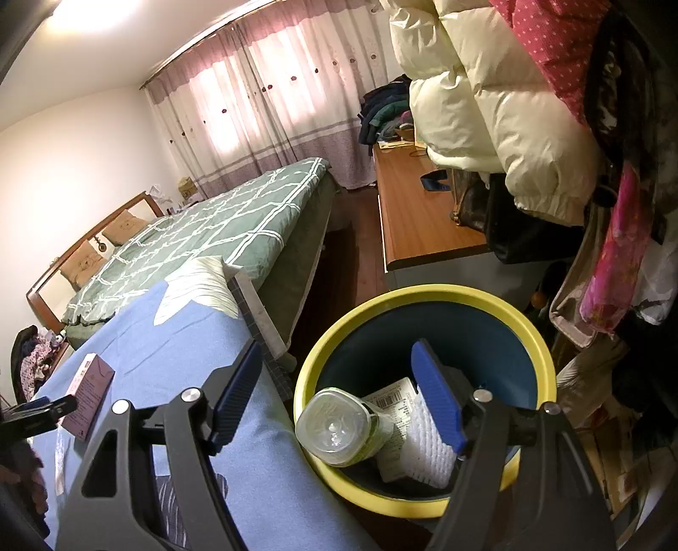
I need the actual distance from the barcode label seen at column 390, row 401 to the long wooden desk seen at column 424, row 216, not the on-screen one. No need to be exact. Answer in a sentence. distance from the barcode label seen at column 390, row 401 to the long wooden desk seen at column 424, row 216 is roughly 53cm
Estimate the distance from the camera to the floor seen at column 348, row 263. No need to be exact. Answer in a sentence. In this image, the depth of the floor seen at column 348, row 263 is roughly 182cm.
How far does the bin seen at column 538, row 339 sit from point column 320, row 104? No need to be exact. Answer in a sentence. The bin seen at column 538, row 339 lies at a distance from point column 320, row 104 of about 284cm.
Now determine: the barcode label seen at column 390, row 401 or point column 370, row 215, which is farther from the camera? Answer in a sentence. Between the barcode label seen at column 390, row 401 and point column 370, row 215, the one lying at greater depth is point column 370, row 215.
Point column 148, row 210 — depth? No need to be exact. Answer in a sentence. Point column 148, row 210 is at a depth of 236cm.
